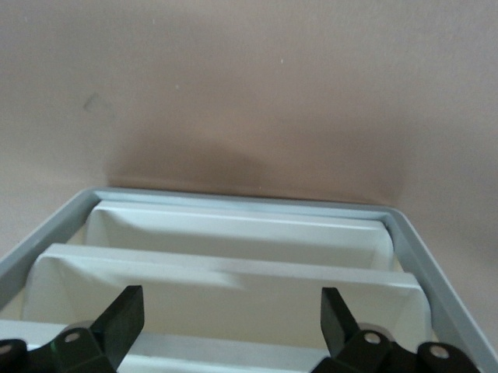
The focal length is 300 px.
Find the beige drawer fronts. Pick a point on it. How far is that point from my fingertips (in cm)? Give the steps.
Where the fingertips would meet: at (232, 303), depth ≈ 16.4 cm
Beige drawer fronts: at (226, 272), depth ≈ 19.4 cm
Ahead = object depth - fingertip depth = 19.4 - 16.4 = 3.0 cm
Right of the fingertips ≈ -0.5 cm
Down from the fingertips ≈ -0.9 cm
Total distance = sqrt(ahead^2 + right^2 + down^2) = sqrt(3.0^2 + (-0.5)^2 + (-0.9)^2) = 3.2 cm
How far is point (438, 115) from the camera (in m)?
0.22
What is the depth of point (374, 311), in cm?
19.7
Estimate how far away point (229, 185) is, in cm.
26.9
